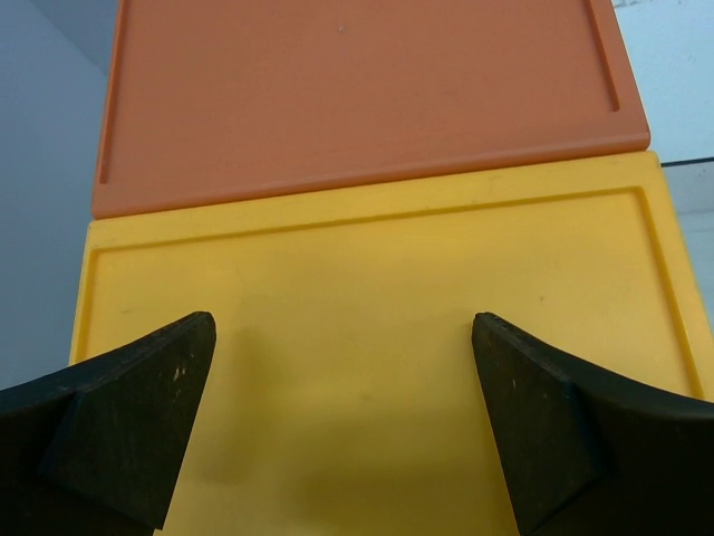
Question: Report the depth value at the yellow box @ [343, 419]. Give it in inches.
Answer: Looks like 6.0 inches.

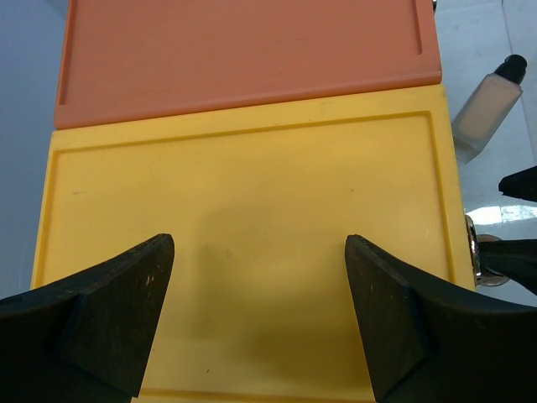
Question: Report the depth value at the black cap @ [512, 69]. Give it in inches.
Answer: Looks like 10.9 inches.

